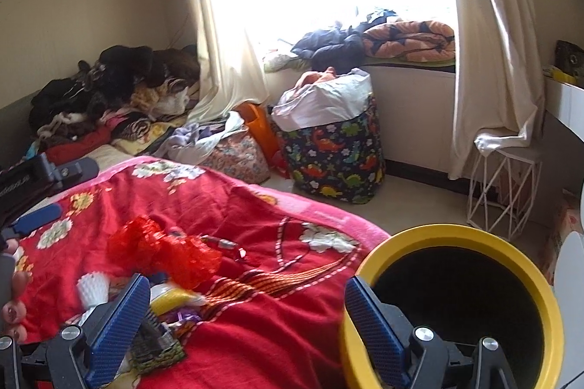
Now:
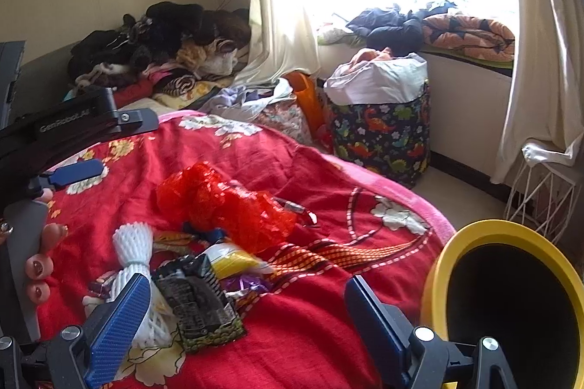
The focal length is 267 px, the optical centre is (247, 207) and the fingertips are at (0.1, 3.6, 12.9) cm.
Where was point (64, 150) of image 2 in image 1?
[16, 210]
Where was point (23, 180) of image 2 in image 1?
out of view
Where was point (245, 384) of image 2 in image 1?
out of view
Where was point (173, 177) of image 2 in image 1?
[120, 229]
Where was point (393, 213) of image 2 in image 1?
[321, 236]
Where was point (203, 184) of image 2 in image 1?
[142, 235]
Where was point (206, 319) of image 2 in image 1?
[150, 346]
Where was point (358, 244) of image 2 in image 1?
[285, 270]
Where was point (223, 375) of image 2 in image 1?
out of view
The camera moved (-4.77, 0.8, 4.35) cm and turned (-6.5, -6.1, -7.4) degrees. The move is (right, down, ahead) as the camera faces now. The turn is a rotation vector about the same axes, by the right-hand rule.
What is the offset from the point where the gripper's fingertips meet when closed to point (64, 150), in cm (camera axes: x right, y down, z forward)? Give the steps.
In image 1: (16, 210)
Lens distortion: too large to triangulate
Depth by eye ≈ 11.8 cm
Right of the camera ≈ -10.0 cm
Down from the camera ≈ -3.1 cm
Offset = (right, down, depth) - fingertips = (-10.0, -3.1, 11.8) - (0.1, 3.6, 12.9) = (-10.1, -6.7, -1.1) cm
Between the fingers? no
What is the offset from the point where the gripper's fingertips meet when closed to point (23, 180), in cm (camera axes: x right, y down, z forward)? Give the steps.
In image 1: out of view, so can't triangulate
Depth by eye ≈ 12.0 cm
Right of the camera ≈ -13.9 cm
Down from the camera ≈ -1.6 cm
Offset = (right, down, depth) - fingertips = (-13.9, -1.6, 12.0) - (0.1, 3.6, 12.9) = (-14.0, -5.2, -0.9) cm
Between the fingers? no
